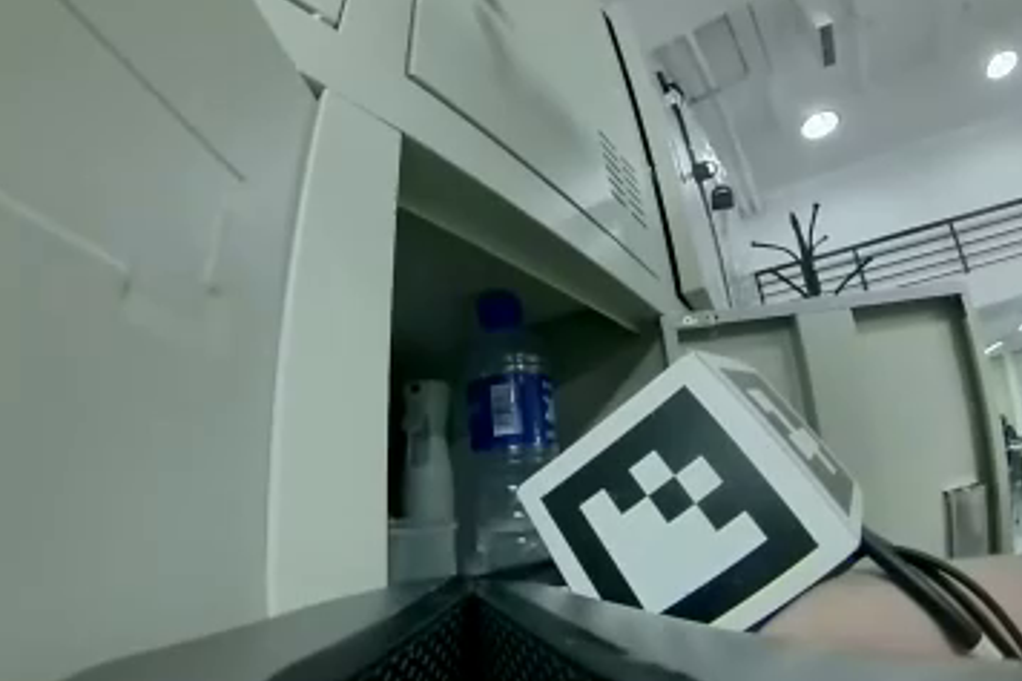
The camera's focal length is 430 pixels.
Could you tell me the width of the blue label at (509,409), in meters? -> 0.055 meters
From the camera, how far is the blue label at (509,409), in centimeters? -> 27.7 centimeters
